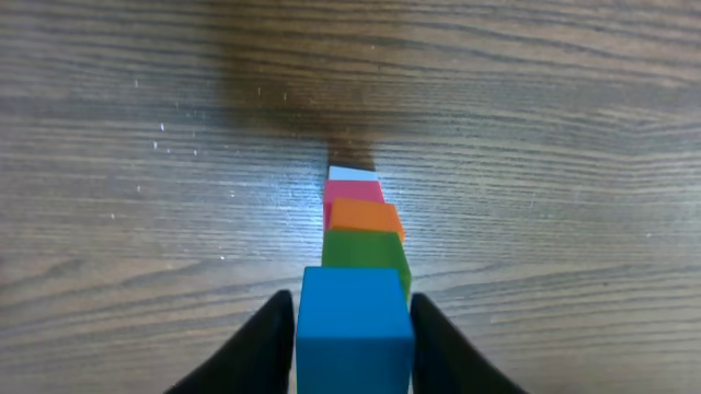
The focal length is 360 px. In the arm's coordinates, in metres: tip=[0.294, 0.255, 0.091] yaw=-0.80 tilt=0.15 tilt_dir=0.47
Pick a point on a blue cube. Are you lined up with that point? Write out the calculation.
Blue cube: pixel (353, 342)
Going straight down, the gripper lands at: (349, 310)
Offset right in the picture ≈ 0.000 m
Offset up in the picture ≈ 0.010 m, after correcting for the viewing angle (in raw pixels, the point is below the landing spot)
Picture right, in the arm's axes = (cos(yaw), sin(yaw)) = (cos(-0.80), sin(-0.80)) = (0.697, -0.717)
Picture up, in the arm's axes = (-sin(yaw), cos(yaw)) = (0.717, 0.697)
Move = offset right · picture right + offset up · picture up = 0.000 · (0.697, -0.717) + 0.010 · (0.717, 0.697) = (0.007, 0.007) m
New position = tip + move = (0.294, 0.255) + (0.007, 0.007) = (0.301, 0.262) m
Length of the move = √(0.007² + 0.007²) = 0.010 m
Lined up (within 0.02 m)? 0.010 < 0.02, so yes
